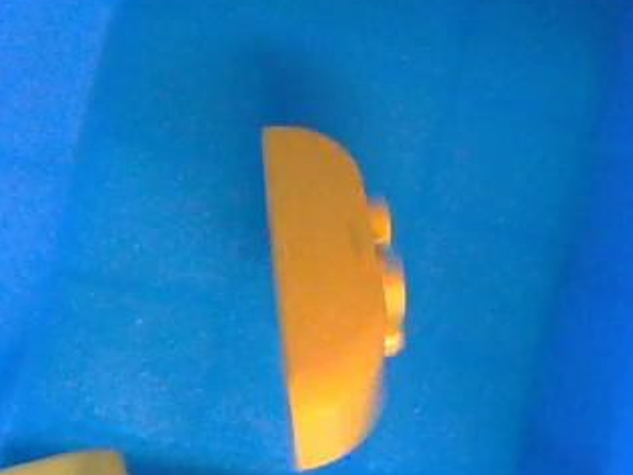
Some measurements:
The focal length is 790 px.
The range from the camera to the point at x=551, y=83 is 20.4 cm.
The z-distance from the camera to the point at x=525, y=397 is 21.0 cm.
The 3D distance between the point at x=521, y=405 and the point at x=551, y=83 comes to 8.7 cm.
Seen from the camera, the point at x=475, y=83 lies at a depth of 20.1 cm.
